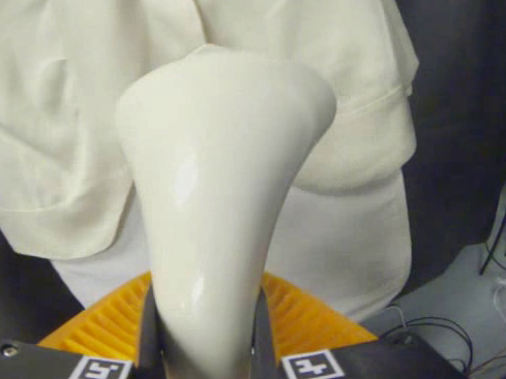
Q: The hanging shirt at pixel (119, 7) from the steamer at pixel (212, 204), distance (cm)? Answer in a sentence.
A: It comes to 17.1 centimeters.
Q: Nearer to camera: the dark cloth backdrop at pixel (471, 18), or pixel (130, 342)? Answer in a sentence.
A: Pretty sure it's pixel (130, 342).
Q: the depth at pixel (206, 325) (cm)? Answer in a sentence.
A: It's 10.7 centimeters away.
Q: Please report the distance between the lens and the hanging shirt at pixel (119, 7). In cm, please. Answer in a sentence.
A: The hanging shirt at pixel (119, 7) sits about 17.8 centimeters away.
